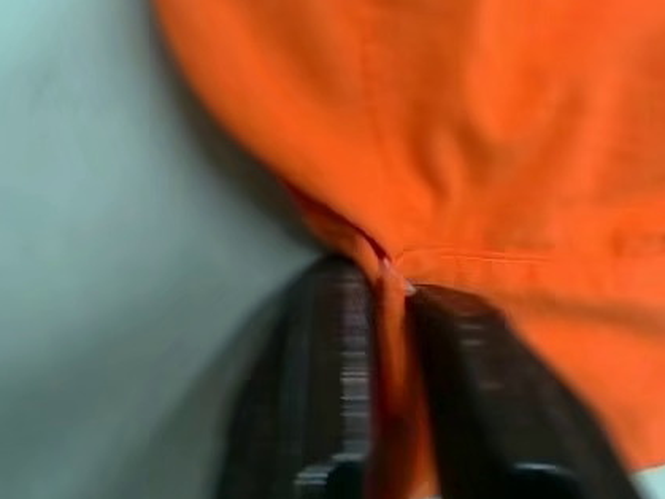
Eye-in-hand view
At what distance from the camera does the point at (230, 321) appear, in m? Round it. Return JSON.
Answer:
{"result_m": 0.10}
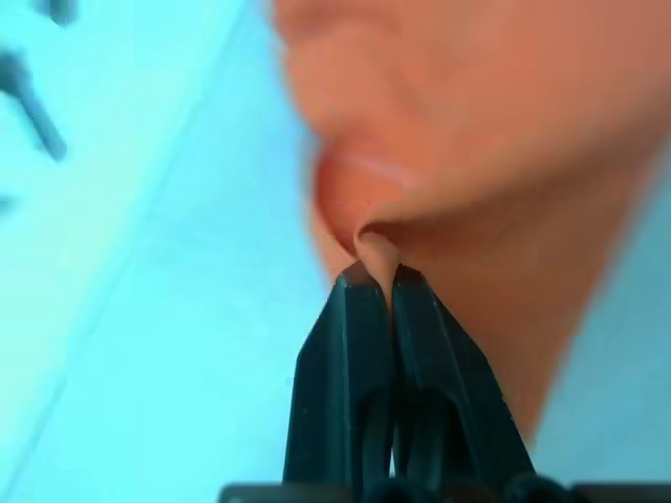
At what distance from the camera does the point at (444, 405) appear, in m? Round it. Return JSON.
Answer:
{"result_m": 0.06}
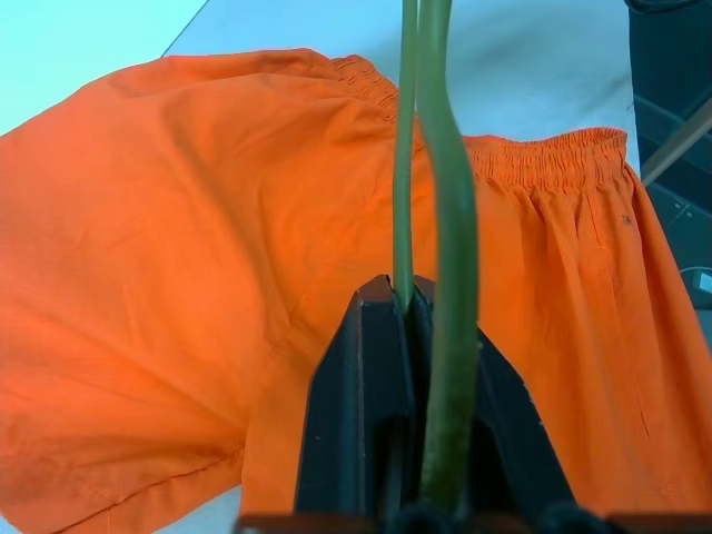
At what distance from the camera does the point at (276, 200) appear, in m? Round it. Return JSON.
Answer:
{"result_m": 0.25}
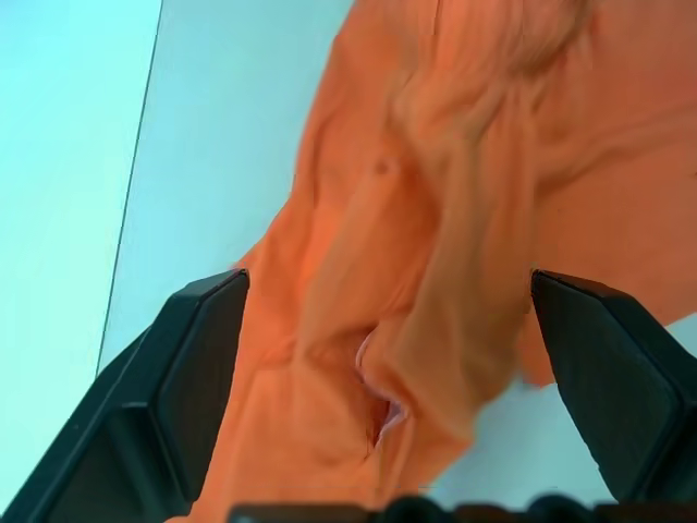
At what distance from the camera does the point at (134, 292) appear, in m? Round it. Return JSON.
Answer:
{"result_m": 0.27}
